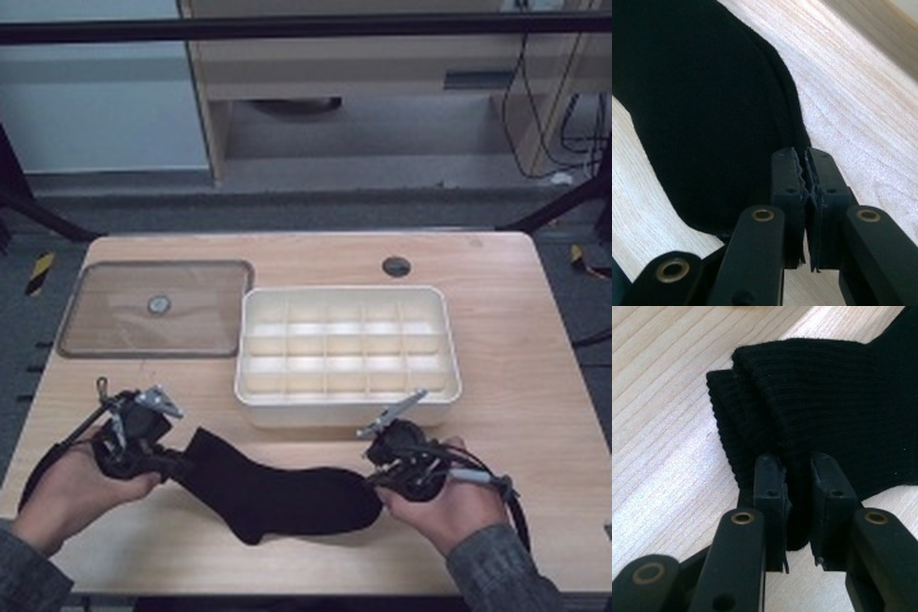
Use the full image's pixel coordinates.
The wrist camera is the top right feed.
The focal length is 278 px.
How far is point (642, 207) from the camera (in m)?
0.157
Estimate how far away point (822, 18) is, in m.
0.158
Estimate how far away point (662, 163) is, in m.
0.154
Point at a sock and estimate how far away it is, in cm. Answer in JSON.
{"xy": [697, 96], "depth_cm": 15.0}
